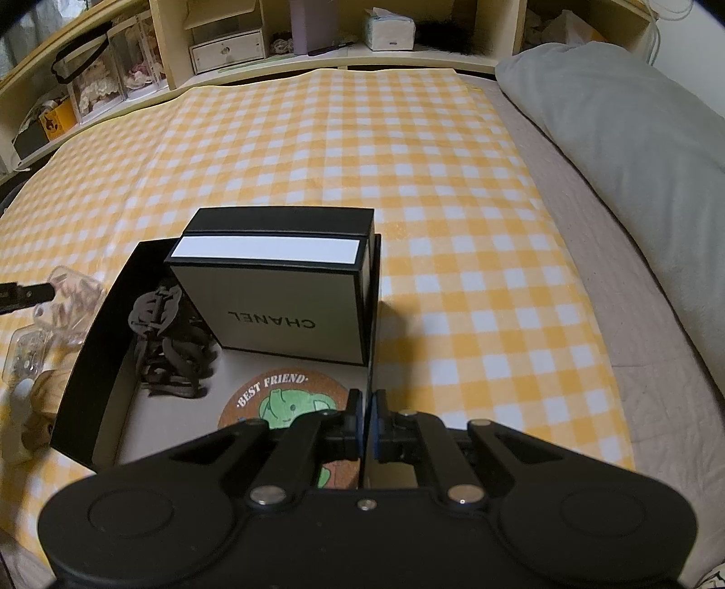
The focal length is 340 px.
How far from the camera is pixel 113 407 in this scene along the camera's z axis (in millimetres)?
186

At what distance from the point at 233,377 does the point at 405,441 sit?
170 millimetres

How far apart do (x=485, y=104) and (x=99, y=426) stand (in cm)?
61.1

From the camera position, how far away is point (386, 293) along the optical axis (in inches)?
10.22

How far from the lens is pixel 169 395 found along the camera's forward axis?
0.21 meters

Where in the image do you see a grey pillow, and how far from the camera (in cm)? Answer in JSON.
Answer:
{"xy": [633, 150], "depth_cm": 26.3}

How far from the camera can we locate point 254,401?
0.20 m

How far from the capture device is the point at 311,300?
6.79 inches

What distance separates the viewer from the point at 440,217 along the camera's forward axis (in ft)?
0.99

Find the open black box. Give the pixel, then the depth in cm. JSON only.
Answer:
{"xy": [114, 307], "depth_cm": 19.3}

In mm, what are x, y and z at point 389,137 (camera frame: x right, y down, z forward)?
(24, -218, 376)

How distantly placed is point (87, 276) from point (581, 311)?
0.51m

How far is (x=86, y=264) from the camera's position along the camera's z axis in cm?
29.4

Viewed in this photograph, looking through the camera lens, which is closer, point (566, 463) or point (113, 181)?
point (566, 463)

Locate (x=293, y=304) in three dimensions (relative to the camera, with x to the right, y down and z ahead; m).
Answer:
(-0.041, -0.005, 0.178)

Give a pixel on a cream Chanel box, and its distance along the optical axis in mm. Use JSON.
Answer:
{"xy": [272, 293], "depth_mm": 173}

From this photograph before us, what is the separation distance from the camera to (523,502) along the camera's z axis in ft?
0.17

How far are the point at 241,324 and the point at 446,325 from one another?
0.469 feet

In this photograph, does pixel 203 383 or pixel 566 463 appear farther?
pixel 203 383

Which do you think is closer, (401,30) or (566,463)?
(566,463)
